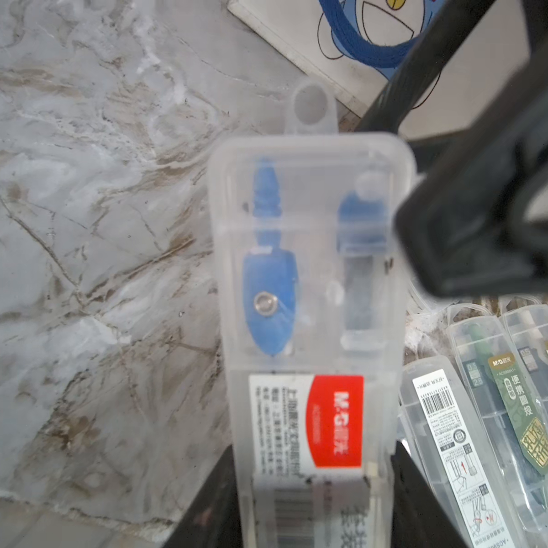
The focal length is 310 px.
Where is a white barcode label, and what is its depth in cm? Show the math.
Pixel: (469, 482)
Opposite edges: (446, 470), (478, 457)
Size in pixels = √((478 − 446)² + (470 − 457)²) = 35 px
Physical size ≈ 2.3 cm
Depth = focal length × physical size / size in pixels = 310 × 2.3 / 35 = 20.4 cm
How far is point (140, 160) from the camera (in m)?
0.24
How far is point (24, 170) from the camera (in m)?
0.23
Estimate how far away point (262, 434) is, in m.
0.06
